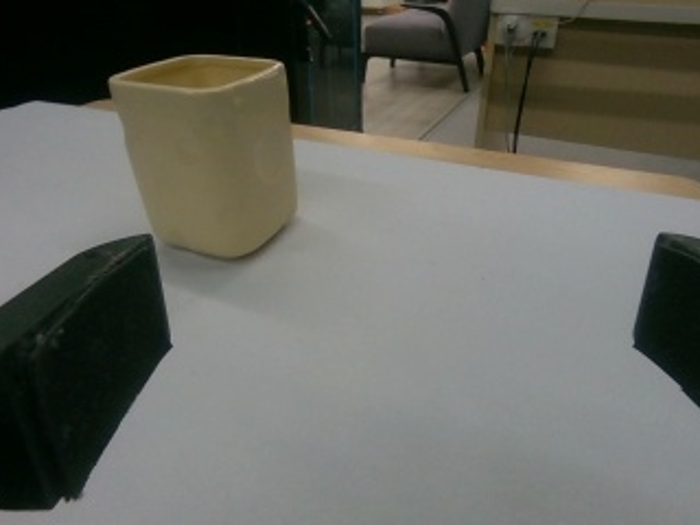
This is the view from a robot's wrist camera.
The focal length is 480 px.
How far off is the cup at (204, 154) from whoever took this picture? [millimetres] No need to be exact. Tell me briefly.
The camera is 270 mm from the cup at (204, 154).
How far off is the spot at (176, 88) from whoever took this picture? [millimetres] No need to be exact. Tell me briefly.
The camera is 255 mm from the spot at (176, 88).
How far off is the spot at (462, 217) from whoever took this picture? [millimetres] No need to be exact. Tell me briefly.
The camera is 361 mm from the spot at (462, 217).
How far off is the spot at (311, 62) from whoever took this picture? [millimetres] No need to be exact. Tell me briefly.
The camera is 1713 mm from the spot at (311, 62).
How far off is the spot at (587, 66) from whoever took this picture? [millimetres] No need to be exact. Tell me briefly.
The camera is 1388 mm from the spot at (587, 66).
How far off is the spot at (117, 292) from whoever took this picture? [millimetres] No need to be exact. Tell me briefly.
The camera is 77 mm from the spot at (117, 292).
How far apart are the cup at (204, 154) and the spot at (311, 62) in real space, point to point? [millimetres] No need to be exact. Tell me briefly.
~1588 mm
